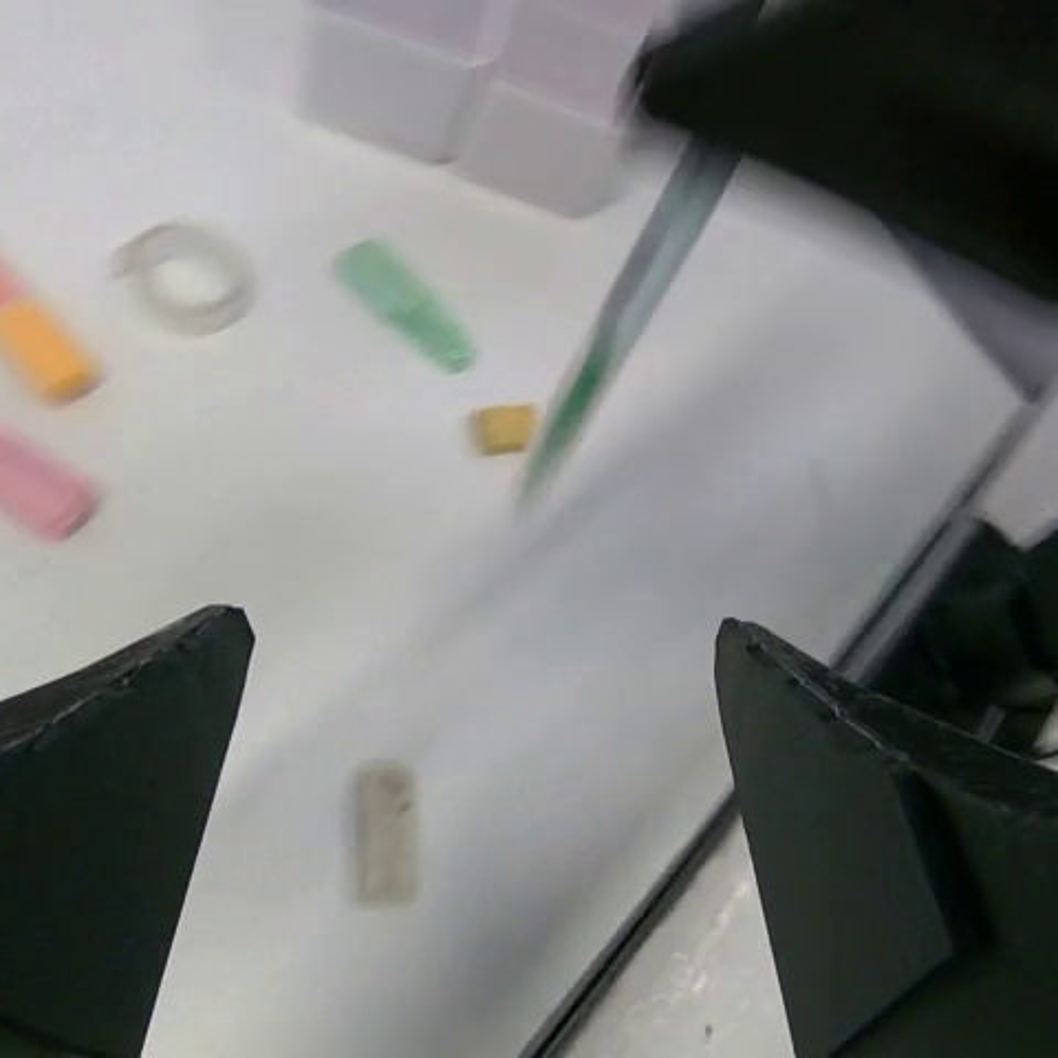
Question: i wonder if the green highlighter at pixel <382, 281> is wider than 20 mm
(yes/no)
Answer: yes

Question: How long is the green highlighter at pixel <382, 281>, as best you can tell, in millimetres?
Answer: around 87 mm

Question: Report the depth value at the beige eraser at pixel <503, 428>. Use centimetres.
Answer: around 45 cm

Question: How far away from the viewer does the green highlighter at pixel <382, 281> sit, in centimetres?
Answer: around 45 cm

